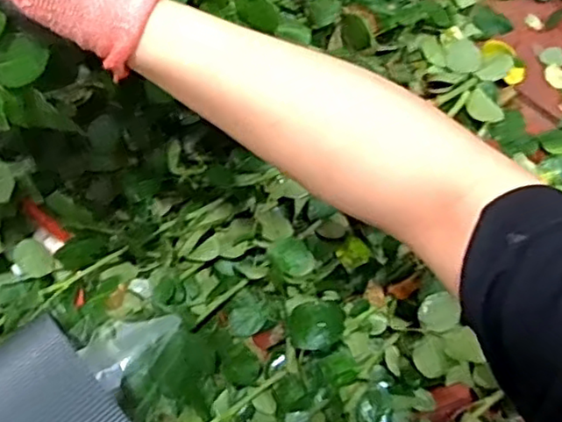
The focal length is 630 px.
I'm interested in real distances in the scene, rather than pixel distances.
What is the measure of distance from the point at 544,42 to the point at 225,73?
66.3 cm

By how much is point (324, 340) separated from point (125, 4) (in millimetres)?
324

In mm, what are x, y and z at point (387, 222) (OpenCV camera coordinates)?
(58, 6, 373)

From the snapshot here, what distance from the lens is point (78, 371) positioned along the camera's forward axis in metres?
0.436

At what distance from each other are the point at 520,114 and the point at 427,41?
5.79 inches

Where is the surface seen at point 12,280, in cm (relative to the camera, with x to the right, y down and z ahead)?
(-28.0, 7.1, 62.9)

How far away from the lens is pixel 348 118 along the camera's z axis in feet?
1.085

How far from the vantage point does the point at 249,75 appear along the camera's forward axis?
0.326 meters

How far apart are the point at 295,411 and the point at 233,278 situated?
0.150 m

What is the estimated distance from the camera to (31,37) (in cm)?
32.3

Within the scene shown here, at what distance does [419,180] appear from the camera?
341 mm

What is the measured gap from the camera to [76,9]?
0.297m

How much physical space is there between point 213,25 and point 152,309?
0.371 m

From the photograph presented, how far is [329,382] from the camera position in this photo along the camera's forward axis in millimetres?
579

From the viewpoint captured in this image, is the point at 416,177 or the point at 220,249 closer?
the point at 416,177

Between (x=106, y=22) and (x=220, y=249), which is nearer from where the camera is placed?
(x=106, y=22)

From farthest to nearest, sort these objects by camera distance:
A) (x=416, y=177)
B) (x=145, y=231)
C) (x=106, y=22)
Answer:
(x=145, y=231)
(x=416, y=177)
(x=106, y=22)

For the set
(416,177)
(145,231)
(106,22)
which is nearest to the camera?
(106,22)

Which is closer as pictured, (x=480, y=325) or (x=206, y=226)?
(x=480, y=325)

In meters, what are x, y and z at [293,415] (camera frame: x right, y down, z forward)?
(0.007, 0.179, 0.571)

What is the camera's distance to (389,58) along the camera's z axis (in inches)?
29.83

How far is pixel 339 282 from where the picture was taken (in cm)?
65.8

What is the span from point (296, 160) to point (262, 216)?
298 mm
